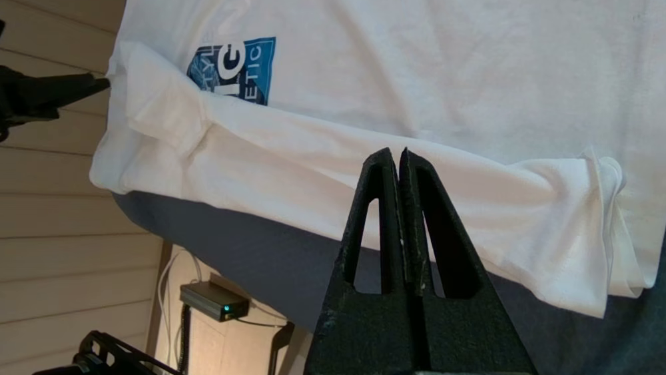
Distance from camera: which is greater, the spot at pixel (x=148, y=280) or the spot at pixel (x=619, y=242)?
=> The spot at pixel (x=148, y=280)
Distance from camera: which is greater, the spot at pixel (x=495, y=176) or the spot at pixel (x=45, y=298)?
=> The spot at pixel (x=45, y=298)
Distance from camera: which is greater, the spot at pixel (x=440, y=3) or the spot at pixel (x=190, y=61)?
=> The spot at pixel (x=190, y=61)
Please give distance of the spot at pixel (x=190, y=61) from the spot at pixel (x=148, y=280).
=> ~138.2cm
Checking: how far is the spot at pixel (x=602, y=218) from my camera right now?
=> ~20.5cm
distance the spot at pixel (x=440, y=3) and the spot at pixel (x=45, y=298)
=> ~155.8cm
